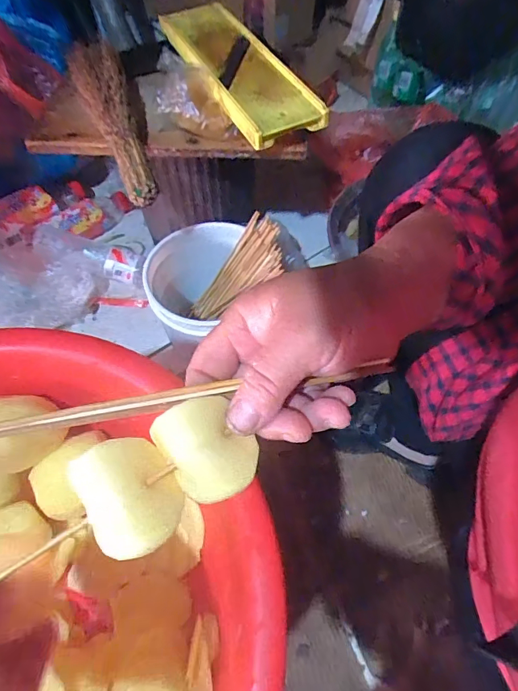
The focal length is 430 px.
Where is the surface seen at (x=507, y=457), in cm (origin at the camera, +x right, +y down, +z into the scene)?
(14.8, 6.7, 25.8)

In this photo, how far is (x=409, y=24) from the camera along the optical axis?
799 millimetres

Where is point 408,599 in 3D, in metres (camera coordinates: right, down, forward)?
(0.188, 0.317, 0.542)

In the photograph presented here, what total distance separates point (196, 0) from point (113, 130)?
630 millimetres

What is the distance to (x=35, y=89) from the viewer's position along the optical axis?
68.3cm

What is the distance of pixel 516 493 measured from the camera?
240mm

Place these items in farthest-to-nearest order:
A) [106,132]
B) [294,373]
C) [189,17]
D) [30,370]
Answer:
1. [189,17]
2. [106,132]
3. [30,370]
4. [294,373]

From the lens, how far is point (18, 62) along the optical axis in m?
0.658

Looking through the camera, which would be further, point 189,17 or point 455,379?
point 189,17

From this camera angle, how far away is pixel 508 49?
818 mm

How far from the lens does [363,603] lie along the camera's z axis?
54.0 cm

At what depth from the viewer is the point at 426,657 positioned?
508 mm

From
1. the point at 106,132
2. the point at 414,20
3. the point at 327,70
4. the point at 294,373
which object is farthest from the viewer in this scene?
the point at 327,70

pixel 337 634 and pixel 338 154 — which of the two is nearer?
pixel 337 634

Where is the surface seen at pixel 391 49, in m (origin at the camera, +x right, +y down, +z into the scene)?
(0.272, -0.604, 0.886)

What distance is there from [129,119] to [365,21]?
0.638 m

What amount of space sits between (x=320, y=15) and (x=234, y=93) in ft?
1.764

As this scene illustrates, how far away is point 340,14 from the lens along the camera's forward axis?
0.894 metres

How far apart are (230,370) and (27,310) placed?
62.3 cm

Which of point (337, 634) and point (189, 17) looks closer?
point (337, 634)

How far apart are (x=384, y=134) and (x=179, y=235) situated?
1.691 ft

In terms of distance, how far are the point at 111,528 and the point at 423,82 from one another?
3.266 ft

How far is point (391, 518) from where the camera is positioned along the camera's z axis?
0.584 m
